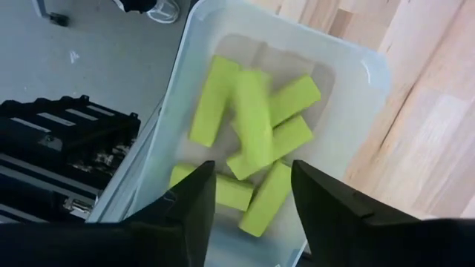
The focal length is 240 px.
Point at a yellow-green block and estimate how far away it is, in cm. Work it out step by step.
Pixel: (276, 186)
Endpoints: (257, 193), (279, 206)
Size in the image = √((279 - 257)² + (206 - 193)²) = 26 px
Physical size ≈ 2.3 cm
Depth = focal length × physical size / size in the image = 240 × 2.3 / 26 = 21.2 cm
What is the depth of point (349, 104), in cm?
21.0
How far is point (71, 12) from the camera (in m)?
1.02
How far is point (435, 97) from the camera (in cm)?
20.2
